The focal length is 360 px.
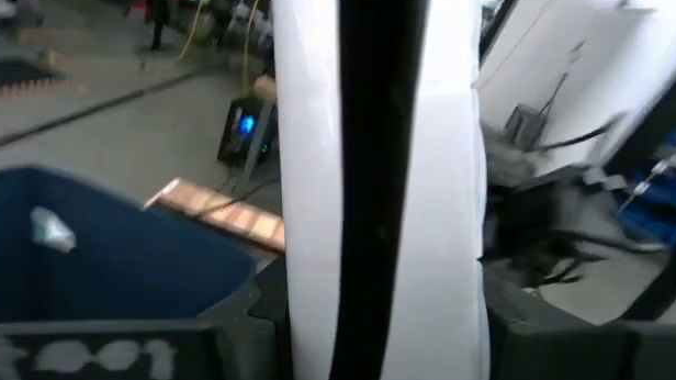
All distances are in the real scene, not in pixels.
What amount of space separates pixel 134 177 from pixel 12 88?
1.513 metres

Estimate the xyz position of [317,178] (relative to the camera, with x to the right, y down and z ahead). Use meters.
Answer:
(-0.004, -0.002, 0.065)

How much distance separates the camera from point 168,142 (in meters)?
3.051

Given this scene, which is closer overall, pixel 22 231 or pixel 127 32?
pixel 22 231

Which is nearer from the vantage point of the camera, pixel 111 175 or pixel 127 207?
pixel 127 207

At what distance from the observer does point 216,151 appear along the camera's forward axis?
126.39 inches

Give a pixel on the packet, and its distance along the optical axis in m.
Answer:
[314,212], 0.066 m

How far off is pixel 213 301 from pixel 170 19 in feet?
19.589

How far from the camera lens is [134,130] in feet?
9.945

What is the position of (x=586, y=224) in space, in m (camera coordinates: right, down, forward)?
(0.193, 0.027, 0.272)

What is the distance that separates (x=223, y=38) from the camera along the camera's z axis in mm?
5085

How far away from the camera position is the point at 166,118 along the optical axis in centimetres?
341.3

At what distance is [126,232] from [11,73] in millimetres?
3947

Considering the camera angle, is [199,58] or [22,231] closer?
[22,231]

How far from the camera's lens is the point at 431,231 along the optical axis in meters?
0.063

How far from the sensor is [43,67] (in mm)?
3398

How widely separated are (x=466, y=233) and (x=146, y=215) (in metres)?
0.375

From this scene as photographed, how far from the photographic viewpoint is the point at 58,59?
3677mm
